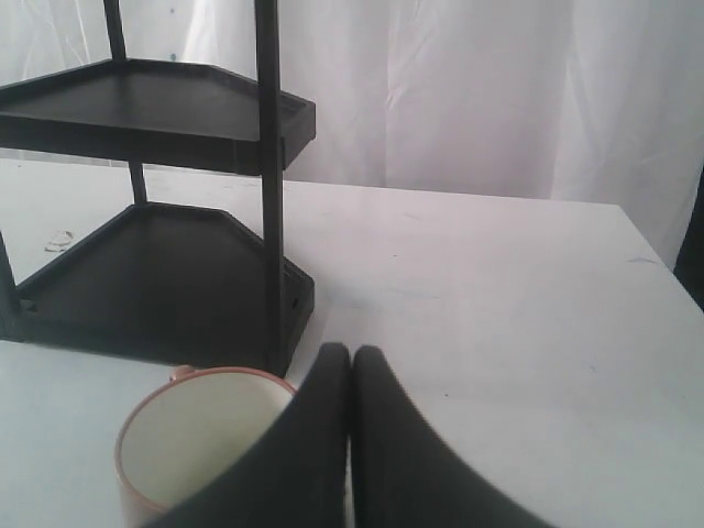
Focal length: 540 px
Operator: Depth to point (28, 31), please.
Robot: Around 755mm.
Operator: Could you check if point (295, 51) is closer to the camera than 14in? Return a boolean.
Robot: False
